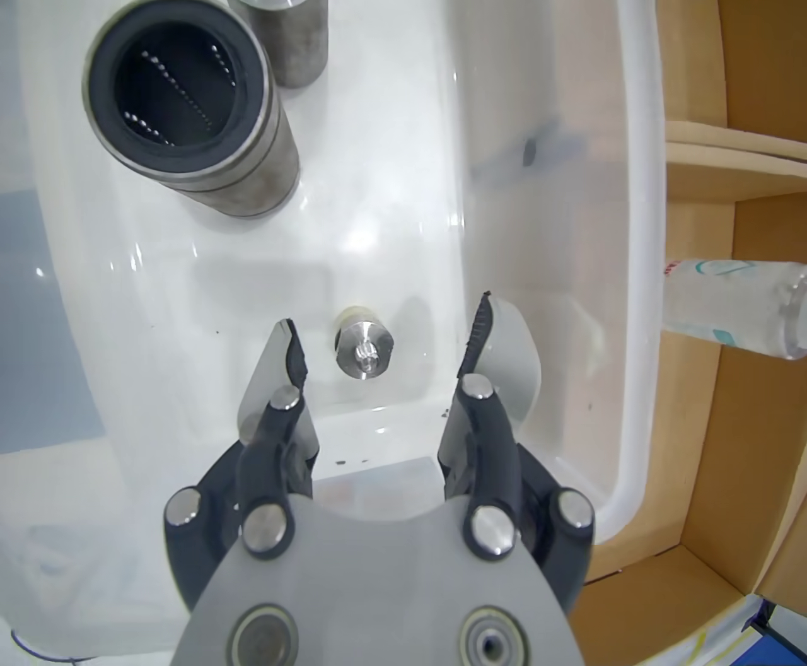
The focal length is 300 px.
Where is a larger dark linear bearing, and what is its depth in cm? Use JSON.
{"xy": [180, 93], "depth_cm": 10.1}
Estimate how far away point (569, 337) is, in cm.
10.6
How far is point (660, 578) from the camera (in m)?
0.230
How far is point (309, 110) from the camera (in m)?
0.145
